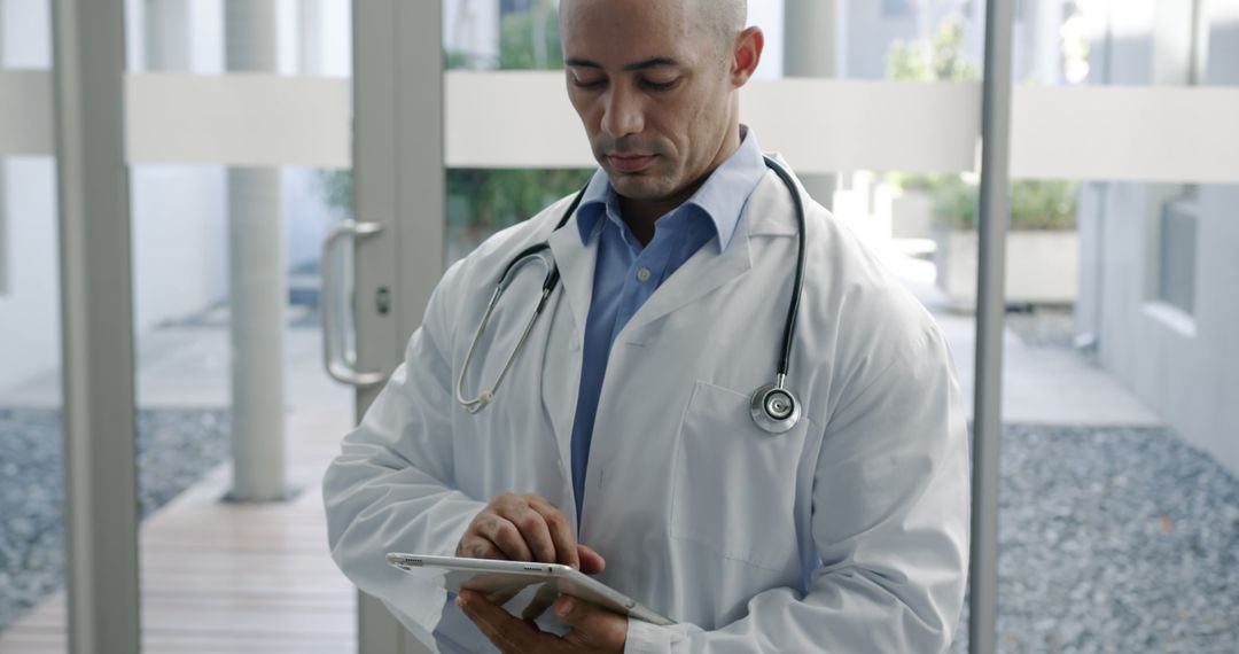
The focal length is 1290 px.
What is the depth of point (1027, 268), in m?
2.23
